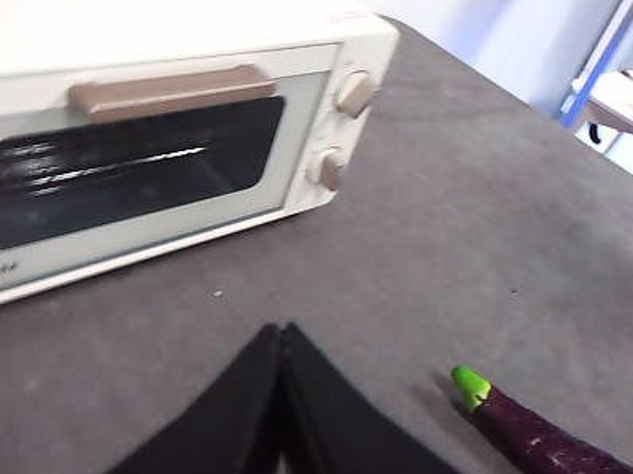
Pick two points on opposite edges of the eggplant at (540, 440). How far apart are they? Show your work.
Actual span ~ 4.0 cm
Opposite edges: (522, 471), (551, 423)
Span in pixels = sqrt((551 - 522)**2 + (471 - 423)**2) = 56 px
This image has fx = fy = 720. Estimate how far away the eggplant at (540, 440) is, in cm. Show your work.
Distance from the camera = focal length * actual span / span in pixels = 720 * 4.0 / 56 = 51.4 cm
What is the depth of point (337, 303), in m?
0.608
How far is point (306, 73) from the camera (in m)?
0.533
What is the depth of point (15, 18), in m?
0.419
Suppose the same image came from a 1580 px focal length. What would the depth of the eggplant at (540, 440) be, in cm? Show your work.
Distance from the camera = focal length * actual span / span in pixels = 1580 * 4.0 / 56 = 112.9 cm
